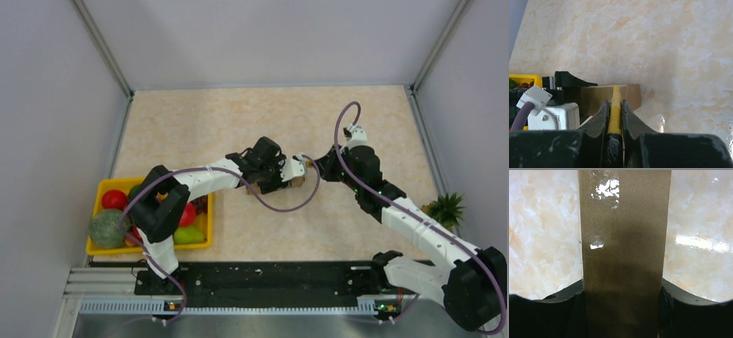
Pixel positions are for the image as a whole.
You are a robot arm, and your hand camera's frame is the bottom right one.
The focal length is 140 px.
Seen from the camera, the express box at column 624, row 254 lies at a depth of 0.081 m.
